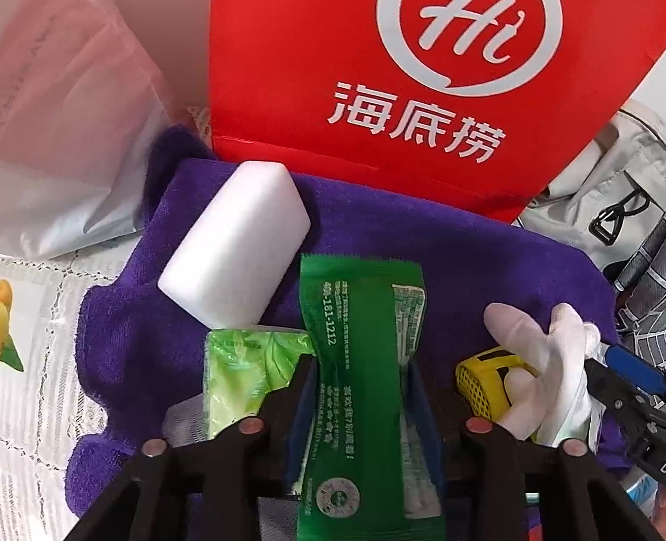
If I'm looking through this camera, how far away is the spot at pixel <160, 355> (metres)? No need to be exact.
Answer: About 0.14 metres.
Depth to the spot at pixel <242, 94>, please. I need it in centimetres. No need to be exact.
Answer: About 14 centimetres.
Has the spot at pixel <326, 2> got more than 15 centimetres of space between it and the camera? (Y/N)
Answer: N.
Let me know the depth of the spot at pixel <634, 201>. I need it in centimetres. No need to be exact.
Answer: About 18 centimetres.
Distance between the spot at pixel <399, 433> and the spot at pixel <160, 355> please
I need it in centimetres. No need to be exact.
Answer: About 11 centimetres.
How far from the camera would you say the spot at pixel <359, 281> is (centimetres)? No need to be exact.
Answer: About 14 centimetres.
